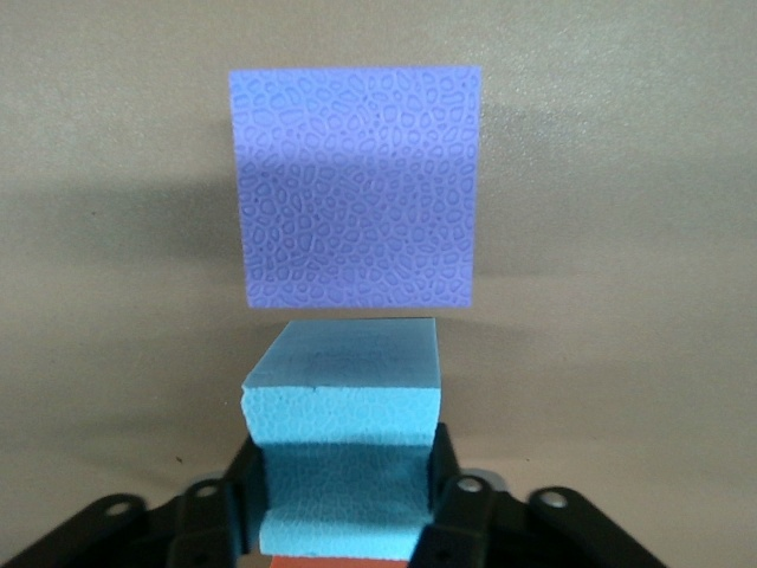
1. Please work out how wide the purple block at 356,159 is. In cm, please. Tell me briefly.
Maybe 5.7 cm.
2. What's the camera's distance to the purple block at 356,159 (cm)? Tell me briefly.
Roughly 10.8 cm from the viewpoint.
